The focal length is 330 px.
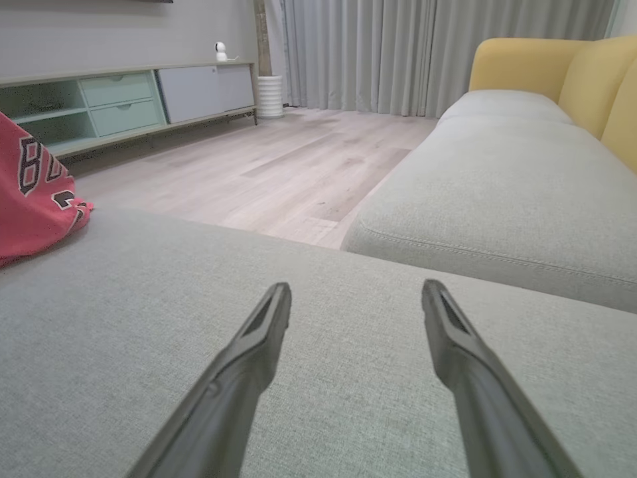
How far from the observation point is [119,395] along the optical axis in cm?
20.9

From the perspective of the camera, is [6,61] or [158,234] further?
[6,61]

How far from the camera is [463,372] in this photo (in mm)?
72

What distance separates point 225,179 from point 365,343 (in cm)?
168.1

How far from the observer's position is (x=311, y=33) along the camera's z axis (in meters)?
3.608

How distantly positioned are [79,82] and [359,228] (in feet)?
6.467

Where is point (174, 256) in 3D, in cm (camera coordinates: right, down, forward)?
(-15.5, 2.0, 37.0)

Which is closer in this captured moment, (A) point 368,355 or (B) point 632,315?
(A) point 368,355

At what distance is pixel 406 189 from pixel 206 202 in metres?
1.150

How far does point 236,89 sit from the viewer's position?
281.3 cm

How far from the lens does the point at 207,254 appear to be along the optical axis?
37.3 cm

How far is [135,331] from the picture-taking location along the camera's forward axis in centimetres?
26.1

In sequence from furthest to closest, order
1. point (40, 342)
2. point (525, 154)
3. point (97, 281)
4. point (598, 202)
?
point (525, 154), point (598, 202), point (97, 281), point (40, 342)

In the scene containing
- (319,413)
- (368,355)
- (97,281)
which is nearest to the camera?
(319,413)

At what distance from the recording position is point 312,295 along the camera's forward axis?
292 mm

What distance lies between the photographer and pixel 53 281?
1.103ft

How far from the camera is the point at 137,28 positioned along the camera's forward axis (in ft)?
7.679

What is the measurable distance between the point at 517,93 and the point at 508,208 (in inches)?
76.98

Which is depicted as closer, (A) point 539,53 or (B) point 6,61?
(B) point 6,61

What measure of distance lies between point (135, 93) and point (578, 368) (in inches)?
96.46

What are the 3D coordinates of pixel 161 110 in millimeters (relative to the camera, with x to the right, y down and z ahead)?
(-998, -818, 2249)

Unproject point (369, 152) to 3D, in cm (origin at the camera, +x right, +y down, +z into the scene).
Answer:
(34.0, -57.4, 220.1)

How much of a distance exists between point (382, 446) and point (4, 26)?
2.514m
